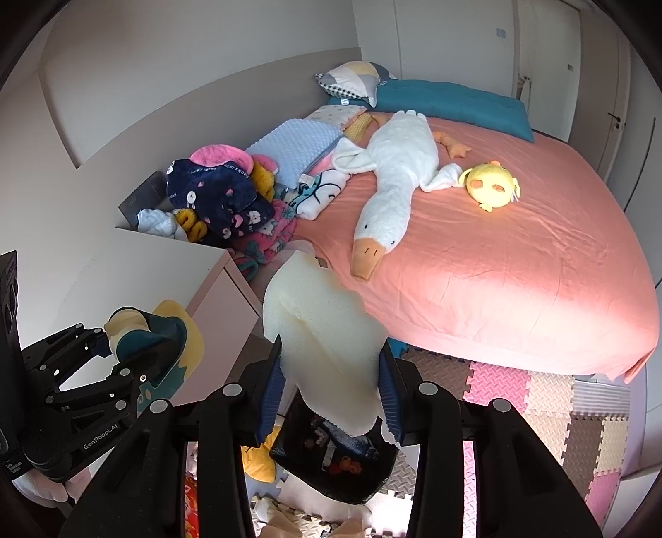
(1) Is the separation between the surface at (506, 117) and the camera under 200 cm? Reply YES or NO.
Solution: YES
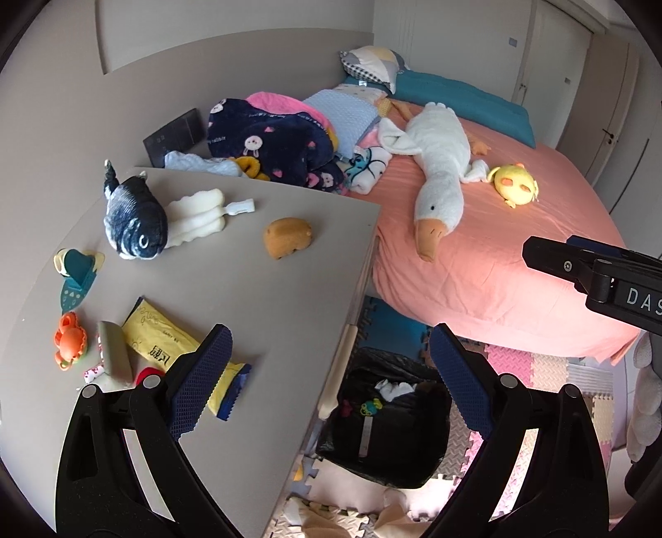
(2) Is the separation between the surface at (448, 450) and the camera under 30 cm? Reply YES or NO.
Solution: NO
